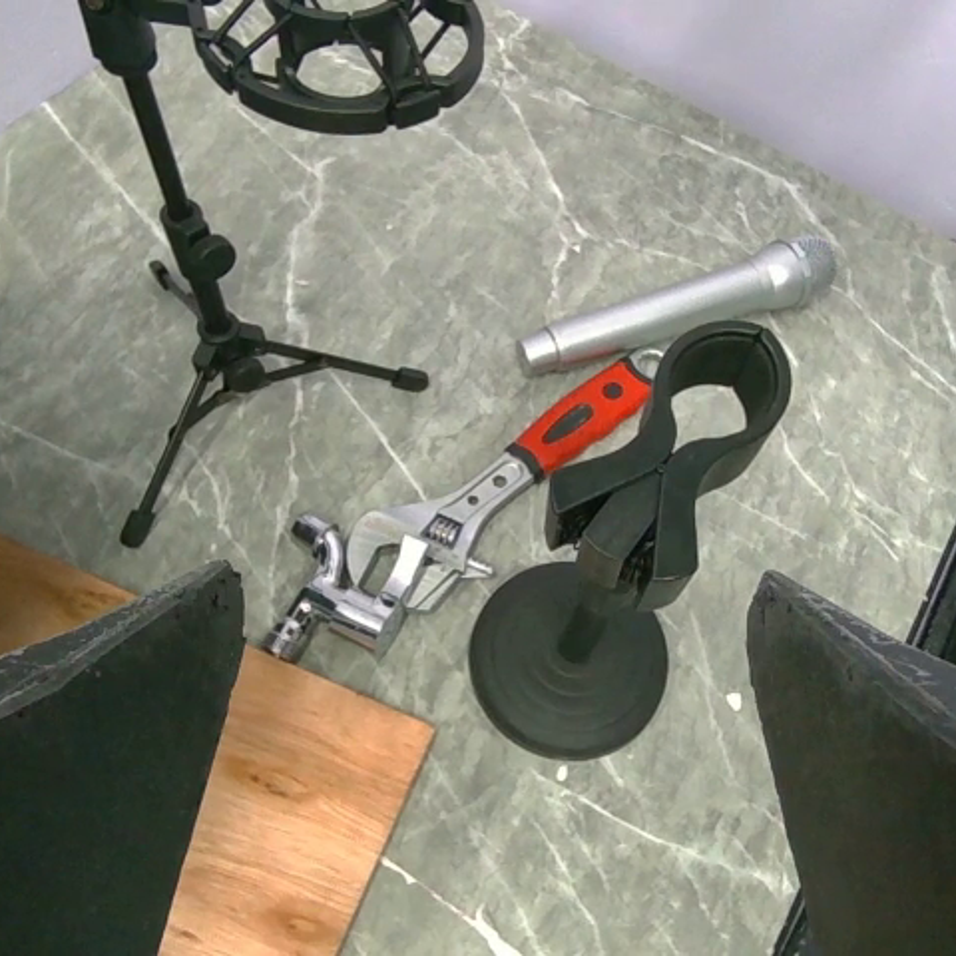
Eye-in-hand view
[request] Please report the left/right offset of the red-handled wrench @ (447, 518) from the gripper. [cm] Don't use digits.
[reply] left by four centimetres
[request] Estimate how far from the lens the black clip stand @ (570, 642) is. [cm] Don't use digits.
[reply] forty-five centimetres
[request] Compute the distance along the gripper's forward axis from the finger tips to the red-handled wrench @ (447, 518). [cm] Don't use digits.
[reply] twenty-two centimetres
